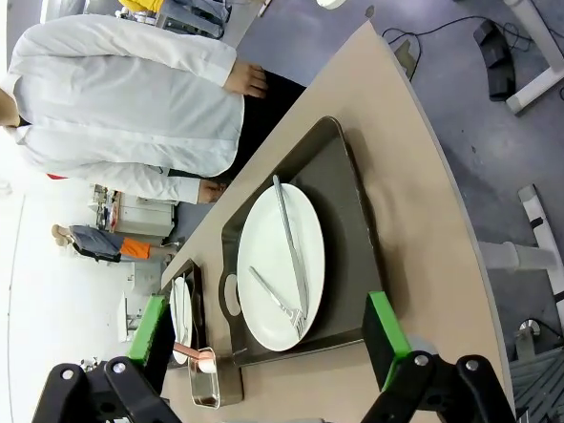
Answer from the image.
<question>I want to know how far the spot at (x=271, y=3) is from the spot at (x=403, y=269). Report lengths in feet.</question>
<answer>10.0 ft.</answer>
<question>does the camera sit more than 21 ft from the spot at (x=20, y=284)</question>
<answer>No.</answer>
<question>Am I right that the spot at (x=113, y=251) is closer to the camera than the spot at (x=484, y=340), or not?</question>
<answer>No.</answer>
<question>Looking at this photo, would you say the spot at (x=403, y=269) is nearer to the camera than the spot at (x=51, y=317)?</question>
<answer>Yes.</answer>
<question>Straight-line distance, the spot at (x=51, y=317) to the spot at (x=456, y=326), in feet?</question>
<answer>19.2 ft.</answer>
